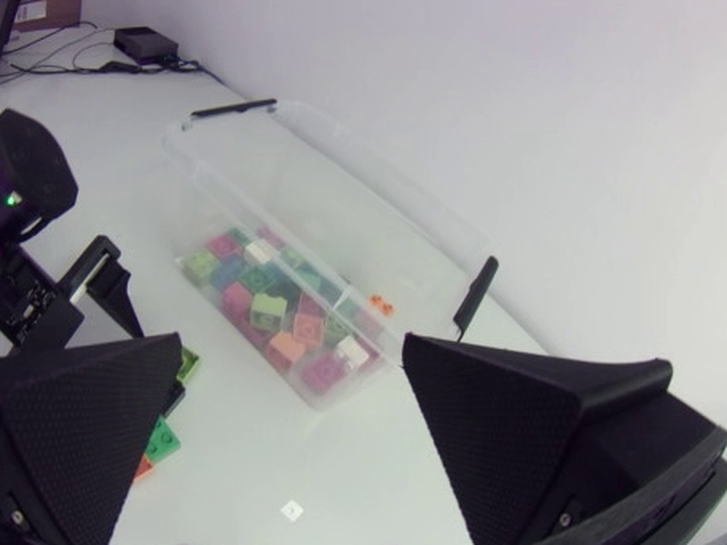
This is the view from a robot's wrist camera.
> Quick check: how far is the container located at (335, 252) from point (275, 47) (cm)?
My estimate is 52.7cm.
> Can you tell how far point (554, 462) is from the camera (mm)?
Looks like 47mm.
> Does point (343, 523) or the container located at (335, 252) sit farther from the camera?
My answer is the container located at (335, 252).
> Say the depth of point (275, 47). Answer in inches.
It's 25.4in away.
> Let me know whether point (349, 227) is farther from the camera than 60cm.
Nope
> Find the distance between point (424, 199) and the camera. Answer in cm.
Looks like 35.4cm.
